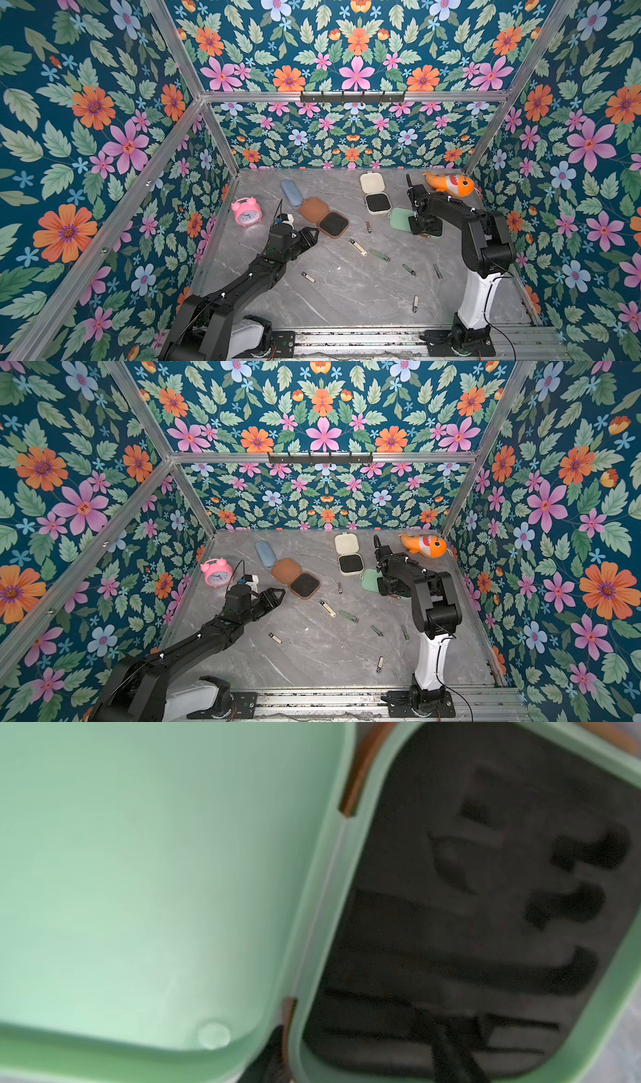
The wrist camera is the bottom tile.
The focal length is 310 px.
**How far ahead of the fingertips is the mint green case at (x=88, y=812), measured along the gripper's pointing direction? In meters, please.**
0.006 meters

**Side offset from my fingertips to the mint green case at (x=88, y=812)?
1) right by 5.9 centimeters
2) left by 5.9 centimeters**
2

